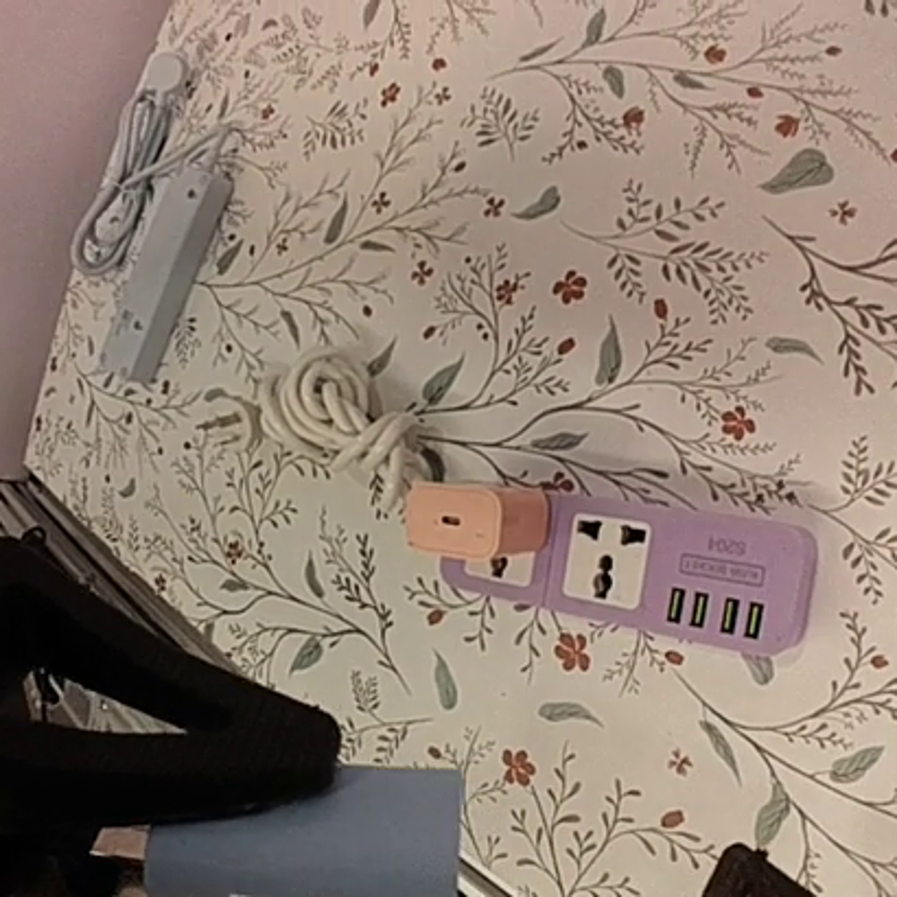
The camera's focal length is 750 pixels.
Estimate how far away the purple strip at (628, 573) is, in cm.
28.7
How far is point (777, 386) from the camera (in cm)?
26.8
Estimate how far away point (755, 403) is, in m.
0.27
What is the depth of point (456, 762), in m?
0.36
